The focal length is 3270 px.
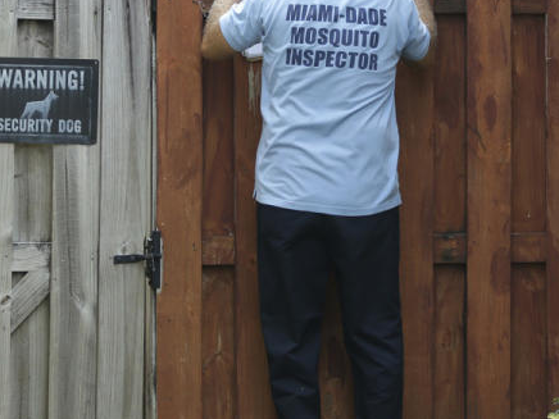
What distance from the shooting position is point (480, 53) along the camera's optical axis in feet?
37.2

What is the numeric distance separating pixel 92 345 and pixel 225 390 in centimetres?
48

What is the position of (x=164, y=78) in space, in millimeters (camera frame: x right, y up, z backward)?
(-390, 445, -11117)

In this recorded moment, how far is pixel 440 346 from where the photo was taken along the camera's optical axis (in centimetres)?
1141

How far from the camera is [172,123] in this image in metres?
11.1

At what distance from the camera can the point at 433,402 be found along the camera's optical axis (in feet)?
37.3

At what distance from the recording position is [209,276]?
36.8 ft

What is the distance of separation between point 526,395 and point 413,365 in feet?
1.40

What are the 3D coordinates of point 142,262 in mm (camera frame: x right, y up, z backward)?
(-466, -179, -11167)

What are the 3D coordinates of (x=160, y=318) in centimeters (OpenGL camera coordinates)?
(-40, -37, -1111)

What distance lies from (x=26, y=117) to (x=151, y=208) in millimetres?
539

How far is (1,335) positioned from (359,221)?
1.30 meters

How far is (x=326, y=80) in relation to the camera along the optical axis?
10.6 meters

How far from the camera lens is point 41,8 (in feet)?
36.2

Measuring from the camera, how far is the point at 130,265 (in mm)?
11168

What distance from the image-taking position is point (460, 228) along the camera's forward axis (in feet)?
37.5

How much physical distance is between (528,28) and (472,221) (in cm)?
71

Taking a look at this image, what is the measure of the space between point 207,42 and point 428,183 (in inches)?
38.8
